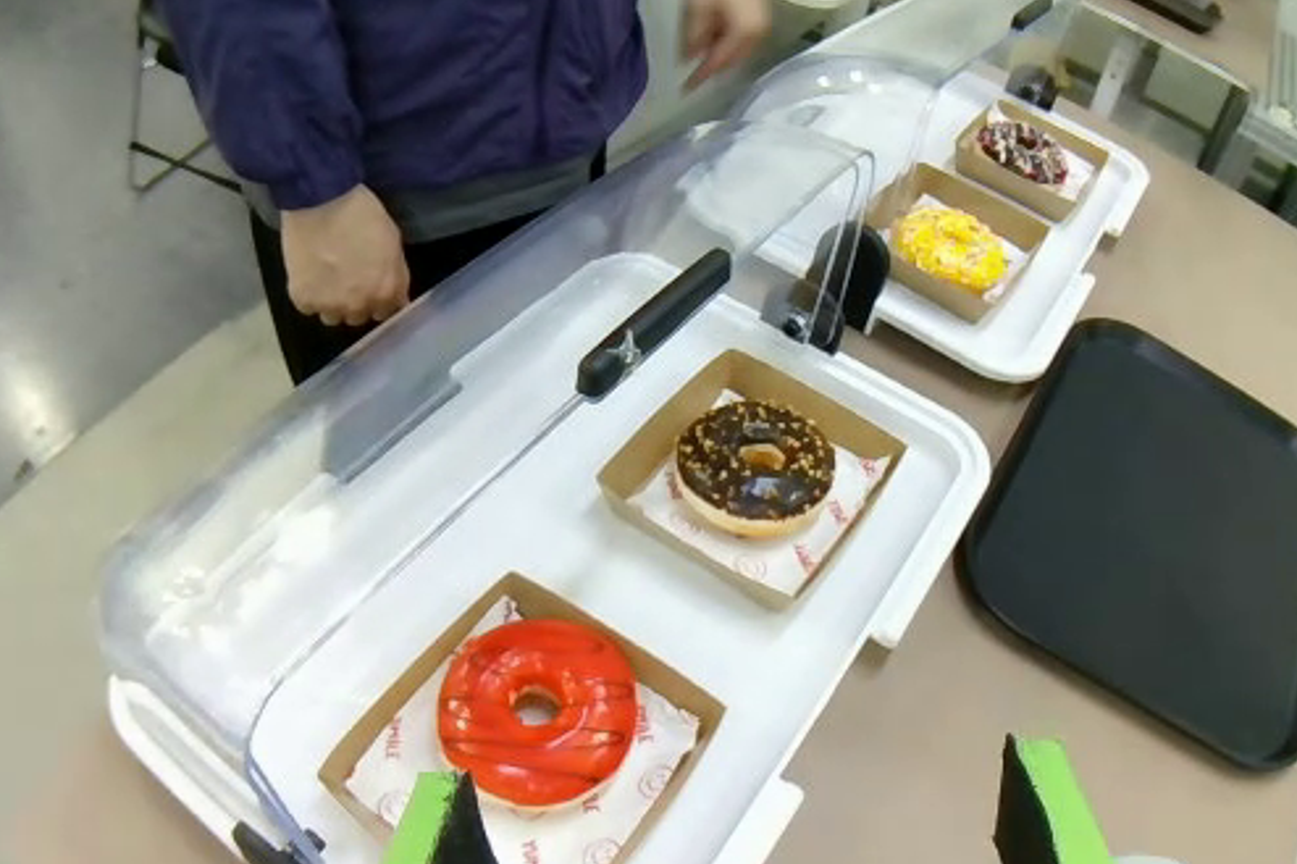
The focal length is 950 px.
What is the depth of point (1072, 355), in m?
0.684
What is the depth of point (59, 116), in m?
2.168
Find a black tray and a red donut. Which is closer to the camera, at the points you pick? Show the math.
Black tray: pixel (1151, 537), depth: about 58.6 cm
Red donut: pixel (563, 663), depth: about 43.4 cm
Compare the depths: 43.4 < 58.6
Closer: red donut
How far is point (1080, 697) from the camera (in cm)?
51.0
